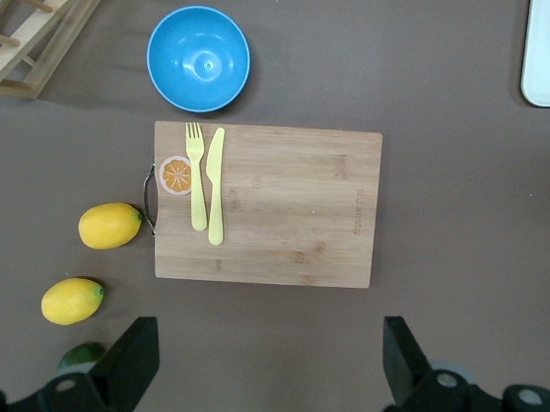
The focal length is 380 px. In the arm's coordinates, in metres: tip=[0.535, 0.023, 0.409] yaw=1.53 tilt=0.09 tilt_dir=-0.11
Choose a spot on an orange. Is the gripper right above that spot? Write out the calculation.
Orange: pixel (175, 171)
Going straight down, the gripper lands at: (290, 173)
Error right in the image ≈ -0.166 m
Error up in the image ≈ 0.008 m
Image right, in the arm's axes = (cos(yaw), sin(yaw)) = (cos(1.53), sin(1.53)) = (0.041, 0.999)
Image up, in the arm's axes = (-sin(yaw), cos(yaw)) = (-0.999, 0.041)
Move = error right × image right + error up × image up = -0.166 × (0.041, 0.999) + 0.008 × (-0.999, 0.041) = (-0.015, -0.166) m
New position = tip + move = (0.535, 0.023) + (-0.015, -0.166) = (0.520, -0.143) m
Length of the move = √((-0.015)² + (-0.166)²) = 0.167 m
Lined up (within 0.02 m)? 0.167 ≥ 0.02, so no
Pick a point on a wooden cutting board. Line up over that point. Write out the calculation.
Wooden cutting board: pixel (300, 186)
Going straight down, the gripper lands at: (290, 173)
Error right in the image ≈ 0.013 m
Error up in the image ≈ -0.019 m
Image right, in the arm's axes = (cos(yaw), sin(yaw)) = (cos(1.53), sin(1.53)) = (0.041, 0.999)
Image up, in the arm's axes = (-sin(yaw), cos(yaw)) = (-0.999, 0.041)
Move = error right × image right + error up × image up = 0.013 × (0.041, 0.999) + (-0.019) × (-0.999, 0.041) = (0.020, 0.012) m
New position = tip + move = (0.535, 0.023) + (0.020, 0.012) = (0.555, 0.035) m
Length of the move = √(0.020² + 0.012²) = 0.023 m
Already lined up (within 0.02 m)? 0.023 ≥ 0.02, so no
